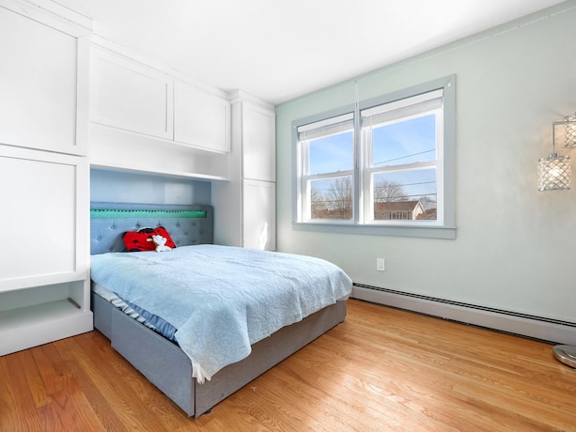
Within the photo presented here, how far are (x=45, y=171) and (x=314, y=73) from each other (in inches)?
101

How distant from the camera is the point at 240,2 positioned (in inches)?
78.1

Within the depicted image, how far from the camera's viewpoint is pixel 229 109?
3497 millimetres

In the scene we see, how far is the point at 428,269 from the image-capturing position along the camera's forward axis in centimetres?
260

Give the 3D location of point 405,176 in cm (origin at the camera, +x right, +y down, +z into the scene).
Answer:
(119, -41, 283)

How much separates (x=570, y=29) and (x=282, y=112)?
2.76 m

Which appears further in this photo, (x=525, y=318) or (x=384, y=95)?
(x=384, y=95)

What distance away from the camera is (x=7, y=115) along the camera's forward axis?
1837 millimetres

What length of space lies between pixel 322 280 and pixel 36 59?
2.59m

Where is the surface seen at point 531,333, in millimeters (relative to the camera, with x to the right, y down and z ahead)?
(1821, 883, 2101)

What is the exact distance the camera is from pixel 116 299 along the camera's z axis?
1924 mm

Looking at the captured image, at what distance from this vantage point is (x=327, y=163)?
11.3ft

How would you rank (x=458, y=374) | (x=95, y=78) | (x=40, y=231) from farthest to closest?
1. (x=95, y=78)
2. (x=40, y=231)
3. (x=458, y=374)

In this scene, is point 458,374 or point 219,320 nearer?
point 219,320

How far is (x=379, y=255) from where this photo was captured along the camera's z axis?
2.91m

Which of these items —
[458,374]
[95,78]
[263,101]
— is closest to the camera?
[458,374]

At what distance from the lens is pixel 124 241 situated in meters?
2.77

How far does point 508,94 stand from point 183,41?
9.00 ft

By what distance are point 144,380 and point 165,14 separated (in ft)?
8.28

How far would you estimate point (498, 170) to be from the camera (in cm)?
226

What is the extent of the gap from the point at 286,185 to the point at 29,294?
2.81m

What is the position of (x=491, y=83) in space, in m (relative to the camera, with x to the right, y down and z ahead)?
(1.66, -1.08, 2.28)

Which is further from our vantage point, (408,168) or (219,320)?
(408,168)
